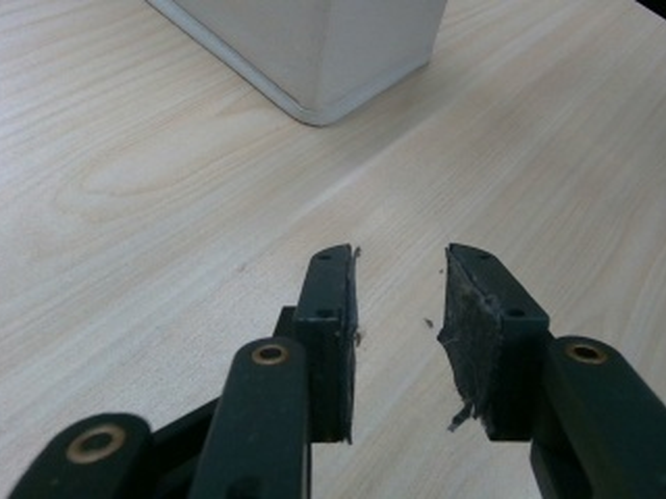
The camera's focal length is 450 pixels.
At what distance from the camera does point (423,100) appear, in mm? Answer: 250 mm
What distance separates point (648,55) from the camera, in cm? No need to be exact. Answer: 31 cm
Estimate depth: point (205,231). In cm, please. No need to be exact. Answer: 19 cm
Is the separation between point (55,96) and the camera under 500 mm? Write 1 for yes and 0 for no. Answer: 1
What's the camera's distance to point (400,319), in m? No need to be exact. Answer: 0.18 m
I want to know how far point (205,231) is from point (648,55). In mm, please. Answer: 339 mm
